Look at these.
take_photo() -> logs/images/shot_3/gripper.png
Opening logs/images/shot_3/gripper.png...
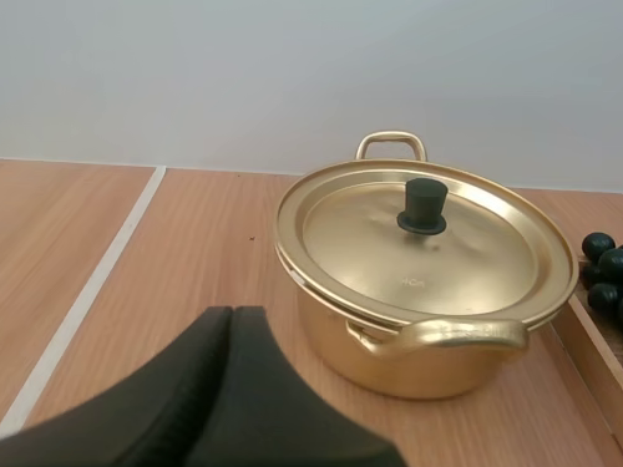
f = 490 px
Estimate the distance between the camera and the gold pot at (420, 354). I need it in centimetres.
Estimated at 21.4 centimeters.
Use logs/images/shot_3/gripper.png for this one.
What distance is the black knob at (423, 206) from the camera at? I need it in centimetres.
The camera is 27.0 centimeters from the black knob at (423, 206).
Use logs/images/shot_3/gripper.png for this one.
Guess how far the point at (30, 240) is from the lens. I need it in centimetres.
I'd estimate 37.8 centimeters.
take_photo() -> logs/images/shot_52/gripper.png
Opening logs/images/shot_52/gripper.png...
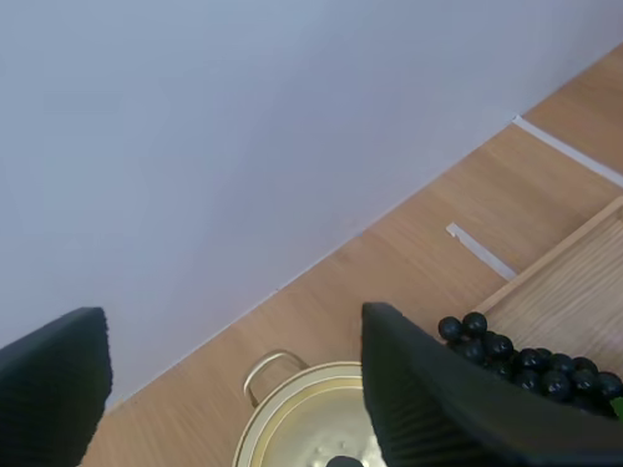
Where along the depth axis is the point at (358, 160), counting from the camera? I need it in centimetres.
45.7 centimeters or so.
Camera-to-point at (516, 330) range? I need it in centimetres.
Approximately 44.1 centimeters.
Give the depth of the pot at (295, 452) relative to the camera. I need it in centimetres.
That's 36.3 centimeters.
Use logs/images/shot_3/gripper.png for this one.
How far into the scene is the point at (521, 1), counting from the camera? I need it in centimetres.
I'd estimate 39.8 centimeters.
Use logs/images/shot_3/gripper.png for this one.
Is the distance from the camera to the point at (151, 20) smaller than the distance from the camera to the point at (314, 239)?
no
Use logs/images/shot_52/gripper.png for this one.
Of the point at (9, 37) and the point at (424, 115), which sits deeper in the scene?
I think the point at (424, 115).
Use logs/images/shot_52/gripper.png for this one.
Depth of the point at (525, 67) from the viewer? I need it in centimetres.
Around 52.7 centimeters.
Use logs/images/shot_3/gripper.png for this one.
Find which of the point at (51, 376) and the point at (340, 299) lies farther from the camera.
the point at (51, 376)
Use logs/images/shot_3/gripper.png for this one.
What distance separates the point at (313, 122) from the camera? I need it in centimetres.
46.4 centimeters.
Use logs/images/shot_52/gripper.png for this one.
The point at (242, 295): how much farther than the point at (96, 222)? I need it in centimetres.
Depth difference is 16.5 centimeters.
